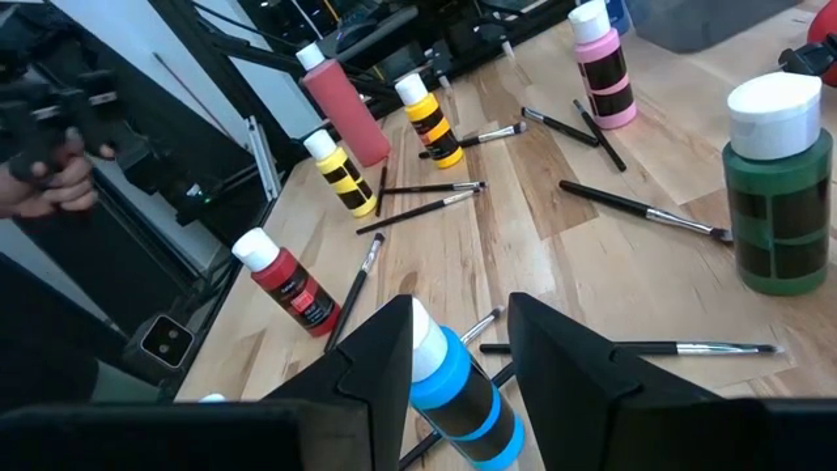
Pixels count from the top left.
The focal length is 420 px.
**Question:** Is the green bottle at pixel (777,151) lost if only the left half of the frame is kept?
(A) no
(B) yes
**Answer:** B

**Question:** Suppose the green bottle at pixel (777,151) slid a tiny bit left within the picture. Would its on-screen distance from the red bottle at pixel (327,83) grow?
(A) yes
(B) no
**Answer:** B

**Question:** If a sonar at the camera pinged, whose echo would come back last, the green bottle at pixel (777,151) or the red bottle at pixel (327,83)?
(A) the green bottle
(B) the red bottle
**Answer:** B

